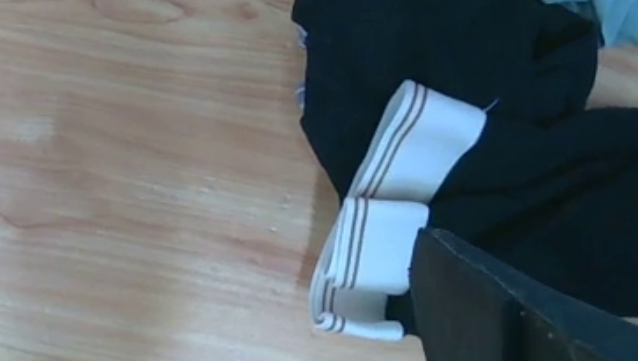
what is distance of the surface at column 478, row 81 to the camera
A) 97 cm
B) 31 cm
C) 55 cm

B

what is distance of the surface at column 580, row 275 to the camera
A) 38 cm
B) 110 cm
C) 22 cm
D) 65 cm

A

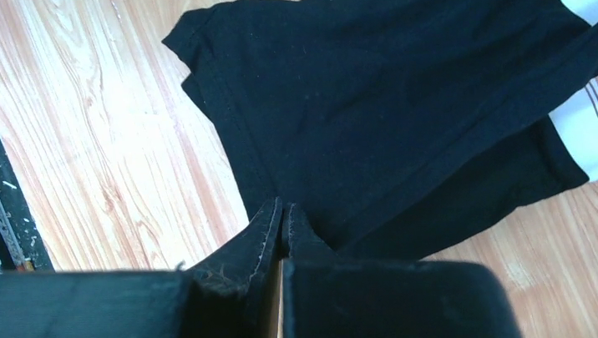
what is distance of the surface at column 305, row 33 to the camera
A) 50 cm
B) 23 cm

B

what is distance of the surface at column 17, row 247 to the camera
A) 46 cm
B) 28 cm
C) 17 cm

B

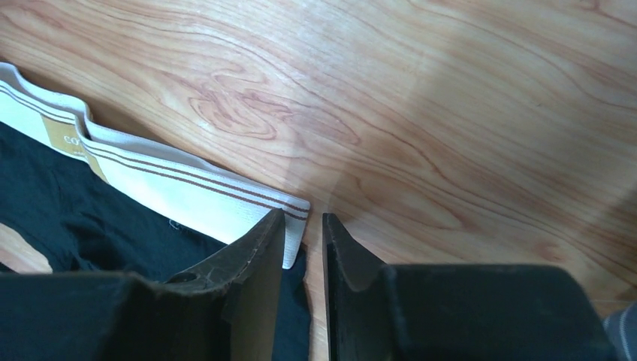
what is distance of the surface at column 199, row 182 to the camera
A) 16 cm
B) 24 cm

A

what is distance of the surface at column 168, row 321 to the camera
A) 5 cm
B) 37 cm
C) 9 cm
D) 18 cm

A

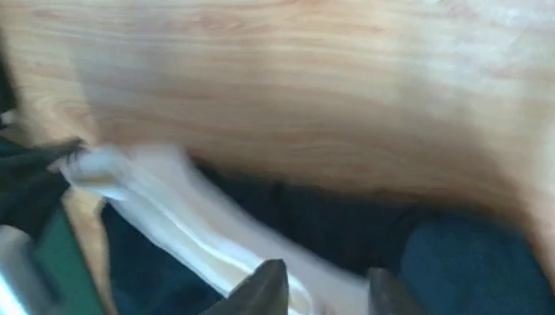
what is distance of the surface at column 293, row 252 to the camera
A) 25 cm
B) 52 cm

A

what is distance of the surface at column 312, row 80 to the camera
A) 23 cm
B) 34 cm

A

